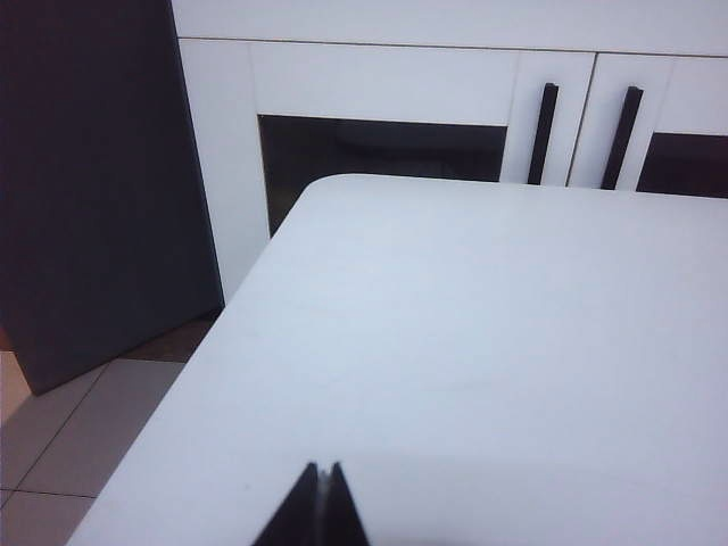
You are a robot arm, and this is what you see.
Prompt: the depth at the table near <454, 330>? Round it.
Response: 31 cm

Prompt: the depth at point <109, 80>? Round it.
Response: 69 cm

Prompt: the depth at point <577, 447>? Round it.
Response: 24 cm

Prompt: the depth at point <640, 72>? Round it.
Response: 48 cm

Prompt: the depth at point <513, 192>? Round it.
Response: 49 cm

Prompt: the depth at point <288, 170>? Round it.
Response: 58 cm

